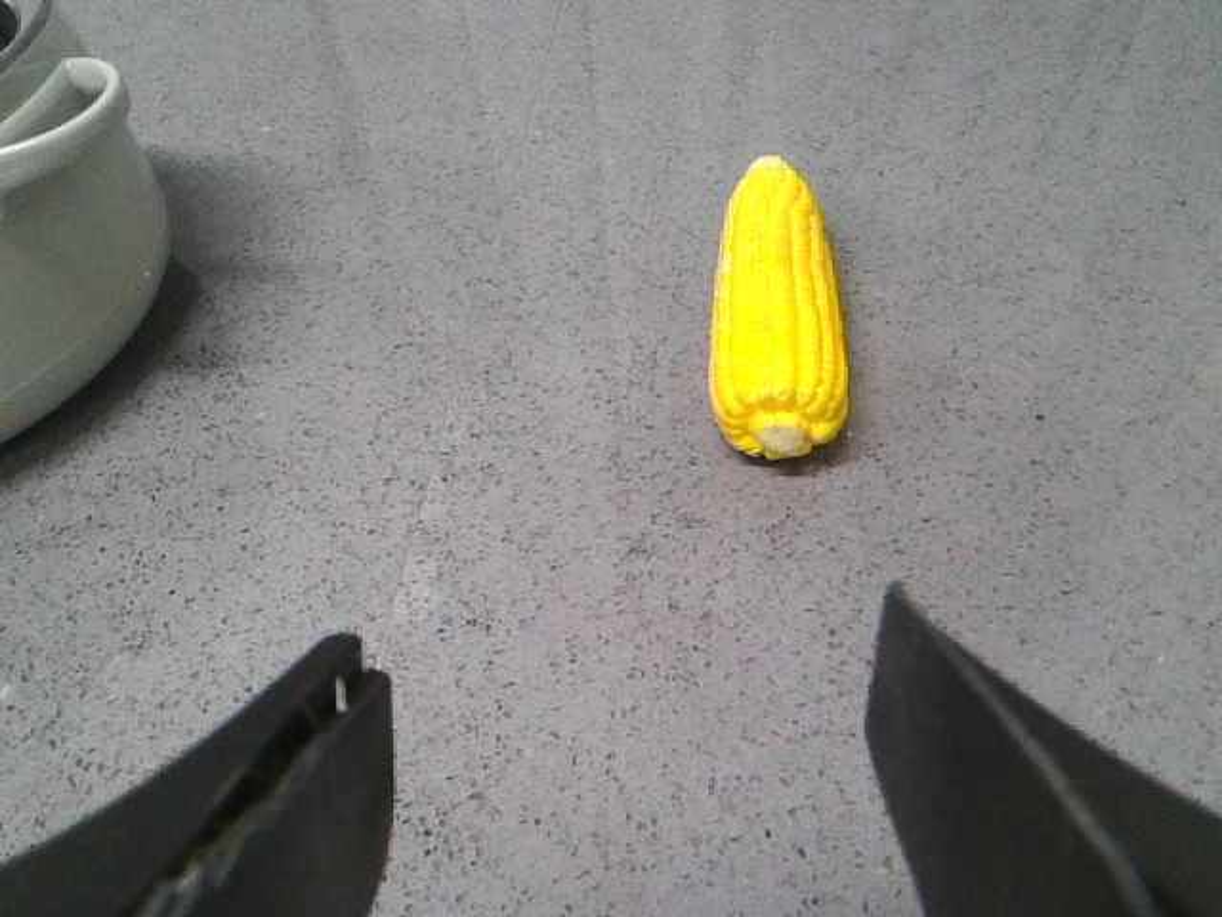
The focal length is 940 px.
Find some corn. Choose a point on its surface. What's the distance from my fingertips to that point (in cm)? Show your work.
Where the fingertips would meet: at (629, 694), depth ≈ 11.7 cm
Corn: at (778, 363), depth ≈ 34.0 cm
Forward = object depth - fingertip depth = 34.0 - 11.7 = 22.3 cm
Right of the fingertips ≈ 6.0 cm
Down from the fingertips ≈ -5.8 cm
Straight-line distance = √(forward² + right² + down²) = √(22.3² + 6.0² + (-5.8)²) = 23.8 cm
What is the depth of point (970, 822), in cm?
8.7
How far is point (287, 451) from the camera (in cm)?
38.1
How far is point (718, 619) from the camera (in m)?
0.319
